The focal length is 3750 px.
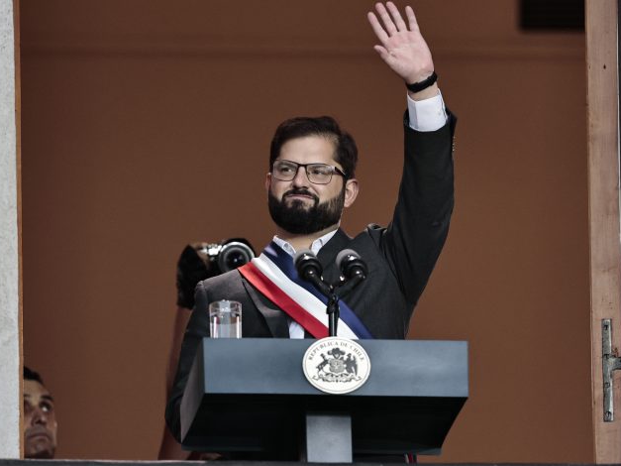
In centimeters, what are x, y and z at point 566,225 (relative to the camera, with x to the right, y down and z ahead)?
(138, -4, 2021)

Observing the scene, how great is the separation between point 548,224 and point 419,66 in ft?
33.8

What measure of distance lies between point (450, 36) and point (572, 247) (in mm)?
1326

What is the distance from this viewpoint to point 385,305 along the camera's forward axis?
10019 millimetres

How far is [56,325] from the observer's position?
19796 mm

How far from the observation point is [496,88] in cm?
2008

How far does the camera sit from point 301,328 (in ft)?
32.1

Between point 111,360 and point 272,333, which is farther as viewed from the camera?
point 111,360

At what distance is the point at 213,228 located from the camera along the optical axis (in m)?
19.9

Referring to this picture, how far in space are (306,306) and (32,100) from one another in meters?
10.2

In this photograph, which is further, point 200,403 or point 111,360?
point 111,360

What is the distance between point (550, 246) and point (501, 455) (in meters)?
1.19

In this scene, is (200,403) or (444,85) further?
(444,85)

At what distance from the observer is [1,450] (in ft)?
37.1

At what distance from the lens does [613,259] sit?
12014 millimetres

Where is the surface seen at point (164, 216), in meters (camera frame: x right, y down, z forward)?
(-0.78, -0.09, 20.01)

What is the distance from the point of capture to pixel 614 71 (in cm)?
1219

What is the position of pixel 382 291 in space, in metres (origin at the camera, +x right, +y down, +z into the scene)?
(0.19, 0.16, 10.06)

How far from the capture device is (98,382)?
1978cm

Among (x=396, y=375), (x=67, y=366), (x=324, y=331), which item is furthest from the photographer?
(x=67, y=366)

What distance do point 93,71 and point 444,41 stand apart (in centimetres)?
187

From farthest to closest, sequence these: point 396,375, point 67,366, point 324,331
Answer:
point 67,366
point 324,331
point 396,375

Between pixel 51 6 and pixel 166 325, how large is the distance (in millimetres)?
1799
